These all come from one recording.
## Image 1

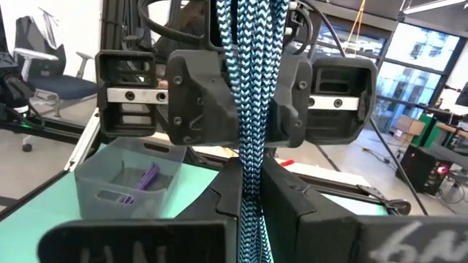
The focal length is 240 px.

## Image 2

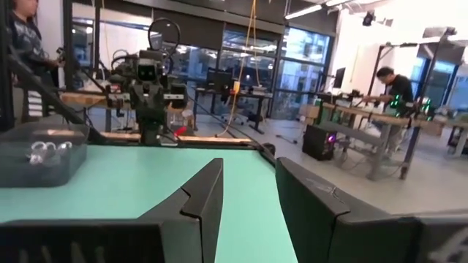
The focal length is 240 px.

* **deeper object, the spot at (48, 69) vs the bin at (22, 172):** the spot at (48, 69)
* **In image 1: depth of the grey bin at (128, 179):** 49 cm
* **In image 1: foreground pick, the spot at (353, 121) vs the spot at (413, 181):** the spot at (353, 121)
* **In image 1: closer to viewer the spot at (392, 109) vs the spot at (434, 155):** the spot at (434, 155)
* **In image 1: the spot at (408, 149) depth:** 300 cm
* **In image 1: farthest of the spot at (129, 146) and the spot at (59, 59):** the spot at (59, 59)
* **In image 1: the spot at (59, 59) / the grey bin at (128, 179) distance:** 233 cm
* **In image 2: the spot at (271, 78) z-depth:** 486 cm
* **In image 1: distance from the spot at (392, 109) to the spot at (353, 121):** 536 cm
